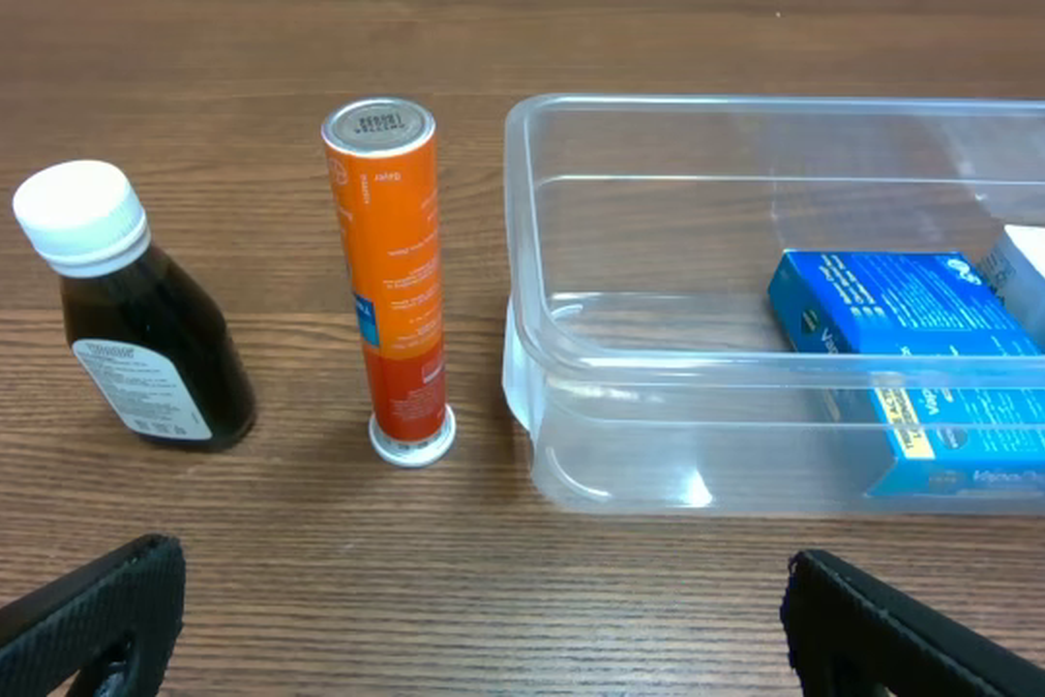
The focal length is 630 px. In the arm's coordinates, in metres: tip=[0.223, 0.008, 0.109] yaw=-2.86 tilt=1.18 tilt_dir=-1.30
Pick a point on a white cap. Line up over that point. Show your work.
White cap: at (78, 206)
Going straight down, the gripper lands: below the picture
Gap right in the picture ≈ -0.109 m
Gap up in the picture ≈ 0.102 m
Picture right, in the arm's axes = (cos(yaw), sin(yaw)) = (cos(-2.86), sin(-2.86)) = (-0.961, -0.278)
Picture up, in the arm's axes = (-sin(yaw), cos(yaw)) = (0.278, -0.961)
Move = gap right · picture right + gap up · picture up = -0.109 · (-0.961, -0.278) + 0.102 · (0.278, -0.961) = (0.133, -0.068) m
Goal = tip + move = (0.223, 0.008) + (0.133, -0.068) = (0.356, -0.060) m
Length of the move = √(0.133² + (-0.068)²) = 0.149 m
Lined up before moving (within 0.02 m)? 0.149 ≥ 0.02, so no
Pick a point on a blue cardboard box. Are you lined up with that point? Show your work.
Blue cardboard box: at (887, 303)
Going straight down, the gripper lands: below the picture
Gap right in the picture ≈ 0.170 m
Gap up in the picture ≈ 0.149 m
Picture right, in the arm's axes = (cos(yaw), sin(yaw)) = (cos(-2.86), sin(-2.86)) = (-0.961, -0.278)
Picture up, in the arm's axes = (-sin(yaw), cos(yaw)) = (0.278, -0.961)
Move = gap right · picture right + gap up · picture up = 0.170 · (-0.961, -0.278) + 0.149 · (0.278, -0.961) = (-0.122, -0.190) m
Goal = tip + move = (0.223, 0.008) + (-0.122, -0.190) = (0.101, -0.182) m
Length of the move = √((-0.122)² + (-0.190)²) = 0.226 m
Lined up (within 0.02 m)? 0.226 ≥ 0.02, so no
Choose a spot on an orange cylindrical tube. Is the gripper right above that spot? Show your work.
Orange cylindrical tube: at (378, 132)
Going straight down, the gripper lands: below the picture
Gap right in the picture ≈ -0.024 m
Gap up in the picture ≈ 0.100 m
Picture right, in the arm's axes = (cos(yaw), sin(yaw)) = (cos(-2.86), sin(-2.86)) = (-0.961, -0.278)
Picture up, in the arm's axes = (-sin(yaw), cos(yaw)) = (0.278, -0.961)
Move = gap right · picture right + gap up · picture up = -0.024 · (-0.961, -0.278) + 0.100 · (0.278, -0.961) = (0.051, -0.089) m
Goal = tip + move = (0.223, 0.008) + (0.051, -0.089) = (0.274, -0.081) m
Length of the move = √(0.051² + (-0.089)²) = 0.103 m
Lined up (within 0.02 m)? 0.103 ≥ 0.02, so no
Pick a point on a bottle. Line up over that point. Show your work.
Bottle: at (151, 345)
Going straight down, the gripper lands: below the picture
Gap right in the picture ≈ -0.104 m
Gap up in the picture ≈ 0.095 m
Picture right, in the arm's axes = (cos(yaw), sin(yaw)) = (cos(-2.86), sin(-2.86)) = (-0.961, -0.278)
Picture up, in the arm's axes = (-sin(yaw), cos(yaw)) = (0.278, -0.961)
Move = gap right · picture right + gap up · picture up = -0.104 · (-0.961, -0.278) + 0.095 · (0.278, -0.961) = (0.126, -0.062) m
Goal = tip + move = (0.223, 0.008) + (0.126, -0.062) = (0.349, -0.054) m
Length of the move = √(0.126² + (-0.062)²) = 0.140 m
Lined up before moving (within 0.02 m)? 0.140 ≥ 0.02, so no
